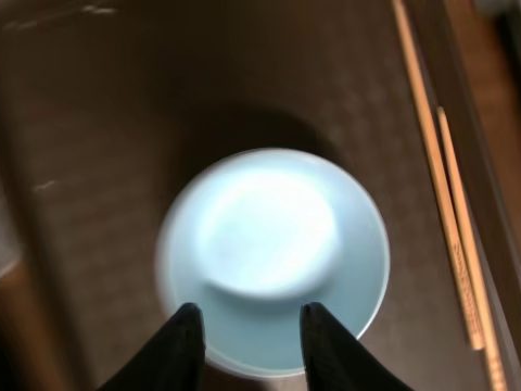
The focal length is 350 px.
### Is the light blue bowl near (x=271, y=255) at a distance of less than 240 millimeters from the tips of the gripper fingers?
Yes.

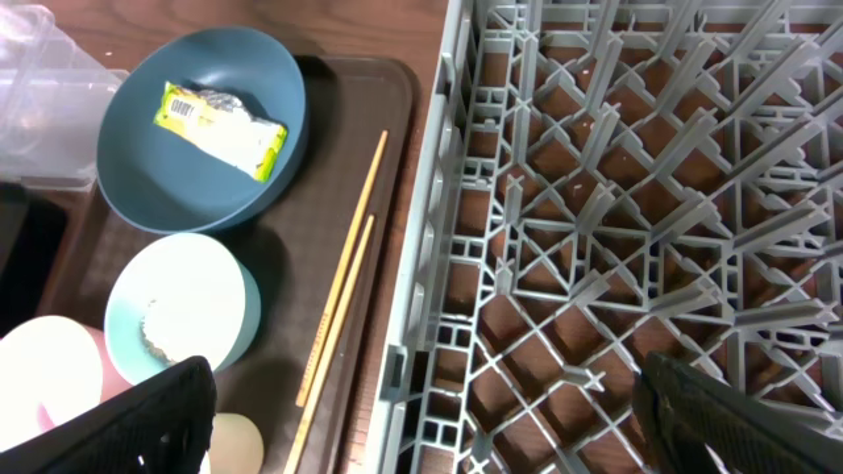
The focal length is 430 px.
### Is the wrapper at a distance of less than 500 millimeters from the tips of the gripper fingers?
Yes.

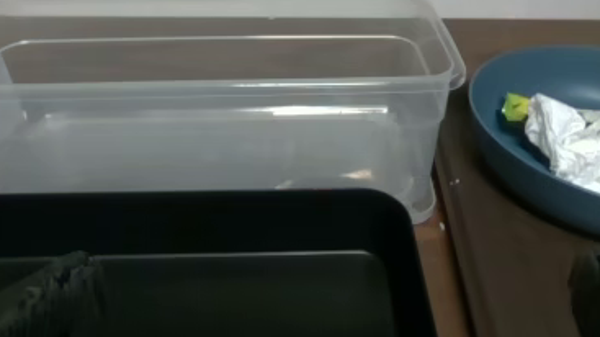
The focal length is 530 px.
### Is the dish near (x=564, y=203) at a distance of less than 110 millimeters from the tips of the gripper fingers?
No.

